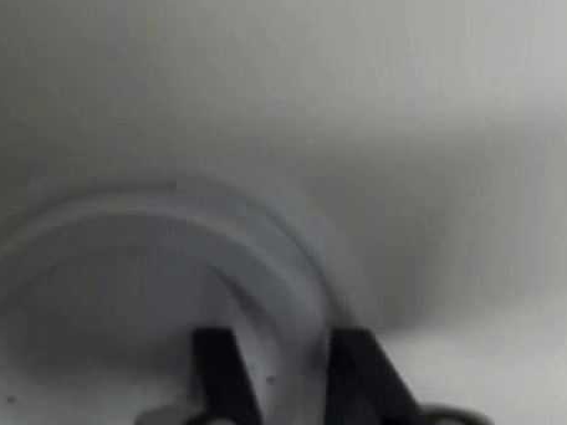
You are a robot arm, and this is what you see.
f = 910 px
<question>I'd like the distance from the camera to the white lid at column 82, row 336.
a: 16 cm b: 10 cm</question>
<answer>a</answer>
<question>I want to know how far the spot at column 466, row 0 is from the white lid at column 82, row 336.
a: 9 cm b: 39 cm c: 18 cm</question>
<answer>a</answer>
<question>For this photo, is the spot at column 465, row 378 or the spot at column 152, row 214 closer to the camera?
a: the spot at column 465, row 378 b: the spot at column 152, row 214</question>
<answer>b</answer>
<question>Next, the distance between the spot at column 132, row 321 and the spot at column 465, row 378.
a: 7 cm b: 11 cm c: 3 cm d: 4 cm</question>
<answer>a</answer>
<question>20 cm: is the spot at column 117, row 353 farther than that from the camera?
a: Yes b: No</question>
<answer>b</answer>
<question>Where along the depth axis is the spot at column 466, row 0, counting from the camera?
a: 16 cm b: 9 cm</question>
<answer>a</answer>
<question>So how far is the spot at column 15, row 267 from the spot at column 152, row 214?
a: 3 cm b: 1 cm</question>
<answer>a</answer>
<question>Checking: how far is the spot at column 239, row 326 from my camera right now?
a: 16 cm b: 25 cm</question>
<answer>a</answer>
